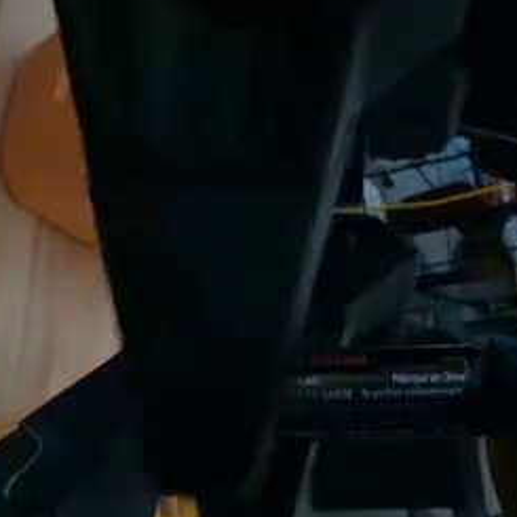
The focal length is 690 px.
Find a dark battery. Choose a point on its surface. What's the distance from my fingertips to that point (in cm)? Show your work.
Where the fingertips would meet: at (314, 368), depth ≈ 10.9 cm
Dark battery: at (383, 391), depth ≈ 9.0 cm
Ahead = object depth - fingertip depth = 9.0 - 10.9 = -1.9 cm
Right of the fingertips ≈ 0.7 cm
Down from the fingertips ≈ 0.0 cm
Straight-line distance = √(ahead² + right² + down²) = √((-1.9)² + 0.7² + 0.0²) = 2.0 cm
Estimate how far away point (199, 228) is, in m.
0.07
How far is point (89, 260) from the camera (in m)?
0.46
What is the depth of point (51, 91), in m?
0.38
